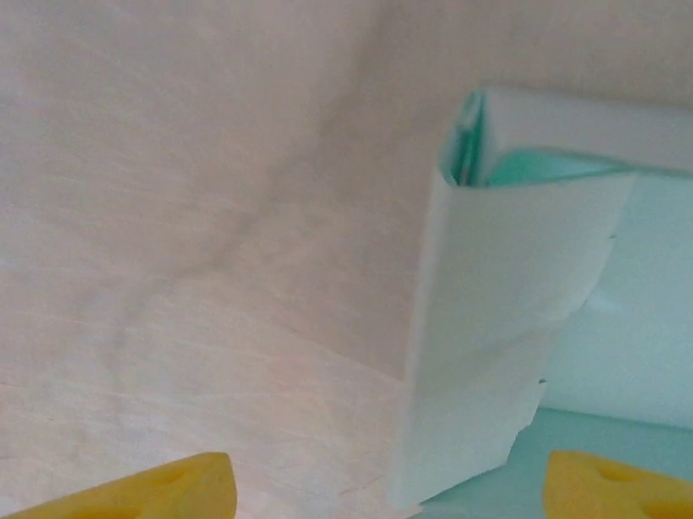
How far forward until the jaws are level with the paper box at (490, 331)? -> Around 0.6 in forward.
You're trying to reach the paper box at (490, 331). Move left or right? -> That's right.
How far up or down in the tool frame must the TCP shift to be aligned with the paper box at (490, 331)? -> Shift 0.9 in up.
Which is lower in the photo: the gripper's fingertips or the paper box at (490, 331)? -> The gripper's fingertips are lower in the photo.
